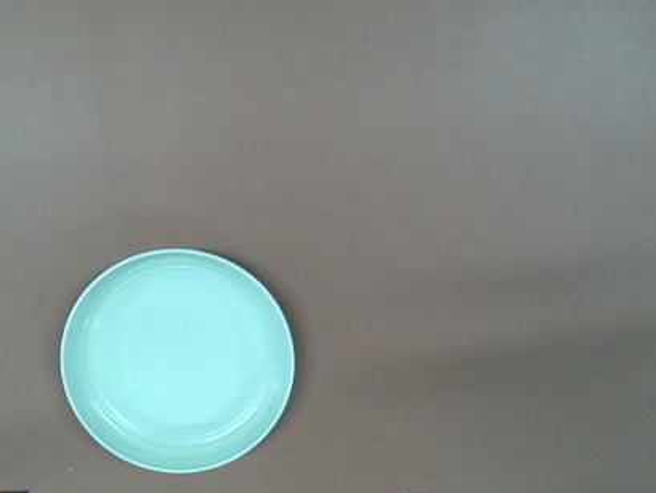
300 millimetres — is the spot at pixel x=130, y=479 closer than that to the camera? Yes or no? no
The spot at pixel x=194, y=321 is how far from the camera in millimeters? Reply in plain English. 529 millimetres or so.
Estimate how far the spot at pixel x=523, y=172 lies from the spot at pixel x=470, y=485 in the physical scene. I need it in millimeters. Reply in plain English. That's roughly 286 millimetres.
